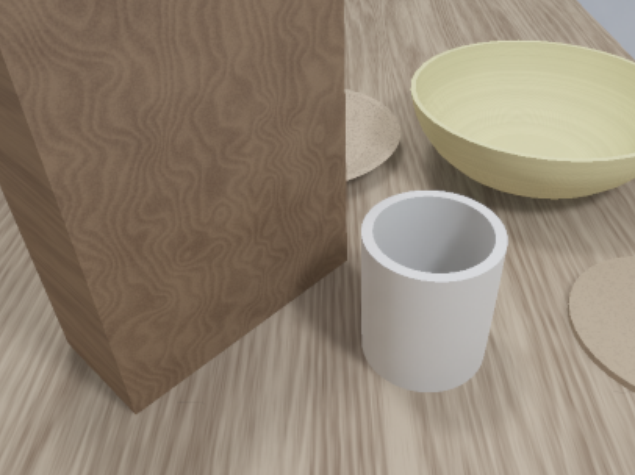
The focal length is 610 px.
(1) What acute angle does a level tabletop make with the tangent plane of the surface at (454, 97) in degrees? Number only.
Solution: 53
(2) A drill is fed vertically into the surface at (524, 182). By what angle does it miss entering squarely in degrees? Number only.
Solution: 61
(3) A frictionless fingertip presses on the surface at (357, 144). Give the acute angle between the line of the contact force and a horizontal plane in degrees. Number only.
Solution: 88
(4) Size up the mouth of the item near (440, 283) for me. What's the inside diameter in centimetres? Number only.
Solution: 5.0
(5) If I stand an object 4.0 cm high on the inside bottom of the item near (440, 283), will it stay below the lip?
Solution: Yes.
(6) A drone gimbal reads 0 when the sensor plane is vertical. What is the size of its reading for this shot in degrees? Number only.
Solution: 39
